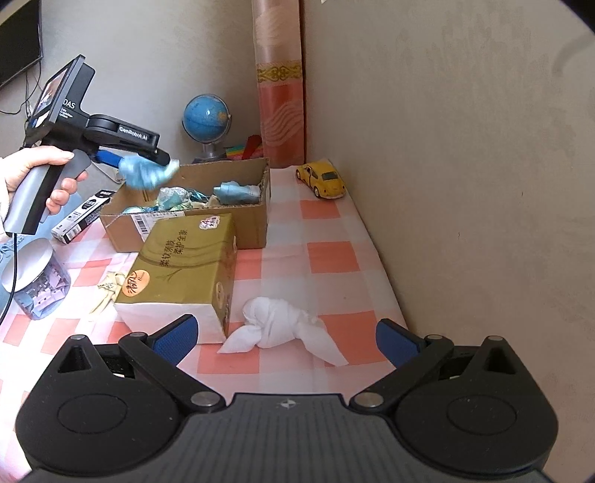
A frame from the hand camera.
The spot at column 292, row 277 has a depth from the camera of 30.2 cm.
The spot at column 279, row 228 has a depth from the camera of 37.5 cm.
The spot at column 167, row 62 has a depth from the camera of 96.0 cm.
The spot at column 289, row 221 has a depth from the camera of 38.7 cm.
